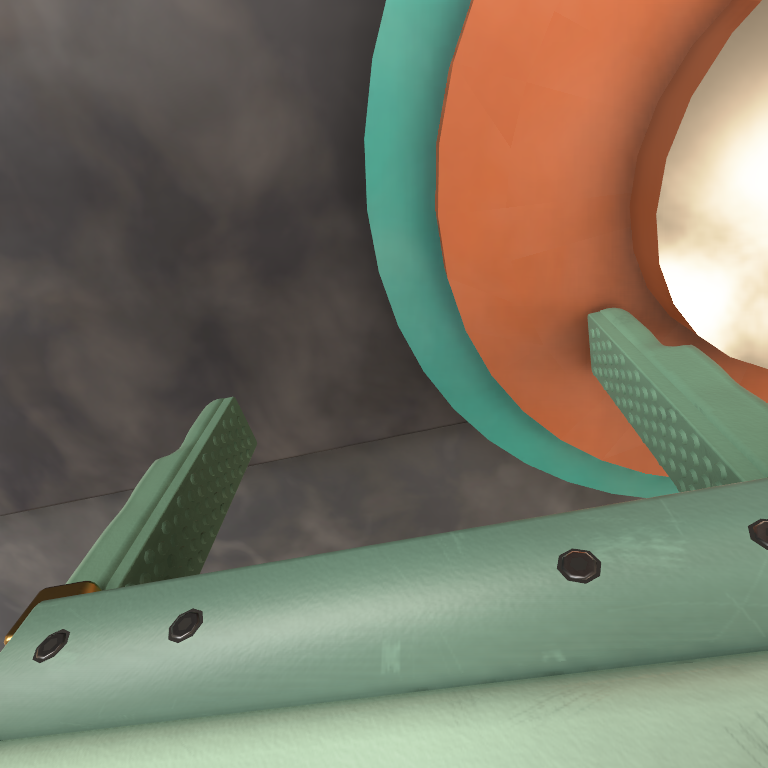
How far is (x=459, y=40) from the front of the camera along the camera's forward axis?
4.58 inches

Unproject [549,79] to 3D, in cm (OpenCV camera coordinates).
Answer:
(3.9, -7.2, 11.4)

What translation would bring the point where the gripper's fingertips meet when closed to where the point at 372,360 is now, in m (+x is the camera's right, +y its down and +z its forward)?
(-0.012, -0.009, 0.032)

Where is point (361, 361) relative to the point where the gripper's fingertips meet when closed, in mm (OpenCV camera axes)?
(-16, -9, 33)

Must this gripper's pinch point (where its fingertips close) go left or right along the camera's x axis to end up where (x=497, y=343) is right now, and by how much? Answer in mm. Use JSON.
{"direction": "right", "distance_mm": 27}

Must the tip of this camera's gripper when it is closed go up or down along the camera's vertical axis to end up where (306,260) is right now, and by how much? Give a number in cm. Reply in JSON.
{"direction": "up", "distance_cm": 4.3}

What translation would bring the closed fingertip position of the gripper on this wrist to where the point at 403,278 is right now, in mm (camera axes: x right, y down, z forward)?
(-1, -33, -1)

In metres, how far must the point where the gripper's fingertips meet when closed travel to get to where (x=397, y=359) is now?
0.033

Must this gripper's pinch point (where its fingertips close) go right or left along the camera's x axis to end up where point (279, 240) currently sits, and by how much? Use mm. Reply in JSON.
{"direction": "left", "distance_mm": 44}

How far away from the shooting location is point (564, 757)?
40 millimetres

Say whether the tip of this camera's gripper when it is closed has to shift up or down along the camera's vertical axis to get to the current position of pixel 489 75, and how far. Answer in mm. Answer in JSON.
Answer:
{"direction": "up", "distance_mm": 74}

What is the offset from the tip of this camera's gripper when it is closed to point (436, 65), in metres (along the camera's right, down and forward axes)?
(0.006, -0.083, -0.028)

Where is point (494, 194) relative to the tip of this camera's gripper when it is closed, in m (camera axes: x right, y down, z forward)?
(0.021, -0.050, -0.026)

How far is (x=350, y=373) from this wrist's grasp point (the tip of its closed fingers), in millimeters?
41

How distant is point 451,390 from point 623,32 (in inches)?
4.19

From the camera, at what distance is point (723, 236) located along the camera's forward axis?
11.3cm

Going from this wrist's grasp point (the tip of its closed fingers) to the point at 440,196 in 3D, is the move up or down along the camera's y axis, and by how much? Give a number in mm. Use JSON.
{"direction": "up", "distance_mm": 50}

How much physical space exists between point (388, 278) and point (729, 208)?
88 mm

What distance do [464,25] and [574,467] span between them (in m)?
0.145

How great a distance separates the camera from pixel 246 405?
7.72 inches
